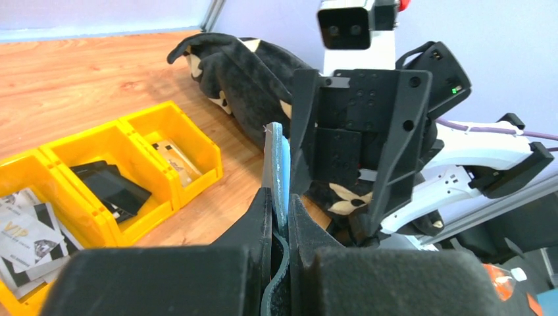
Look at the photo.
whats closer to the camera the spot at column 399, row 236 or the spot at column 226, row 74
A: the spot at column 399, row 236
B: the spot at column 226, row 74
B
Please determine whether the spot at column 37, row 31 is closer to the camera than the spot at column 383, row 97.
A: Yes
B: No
B
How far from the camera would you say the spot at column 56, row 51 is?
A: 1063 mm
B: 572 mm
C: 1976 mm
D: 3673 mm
B
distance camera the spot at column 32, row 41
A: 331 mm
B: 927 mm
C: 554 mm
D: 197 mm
C
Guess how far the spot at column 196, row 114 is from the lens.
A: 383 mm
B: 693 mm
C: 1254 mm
B
